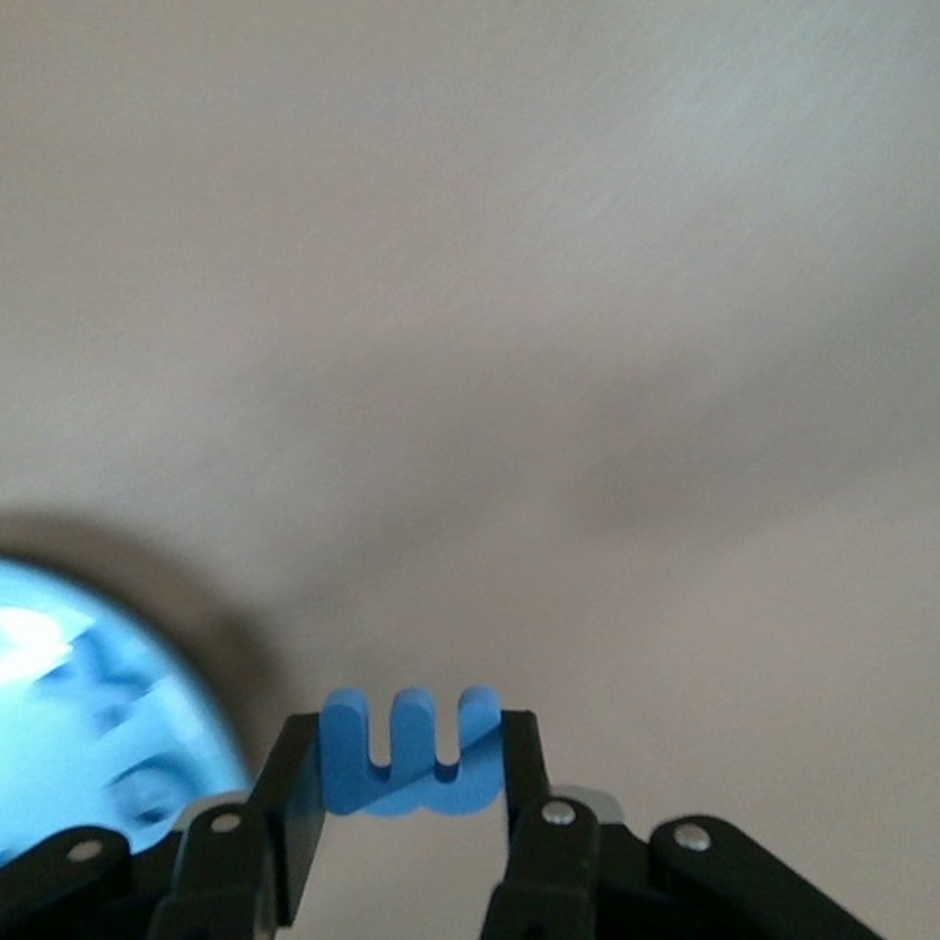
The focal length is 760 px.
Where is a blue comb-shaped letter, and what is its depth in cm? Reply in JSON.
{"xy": [414, 782], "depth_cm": 14.5}
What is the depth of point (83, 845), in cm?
10.6
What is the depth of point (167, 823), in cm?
27.6
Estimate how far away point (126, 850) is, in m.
0.11
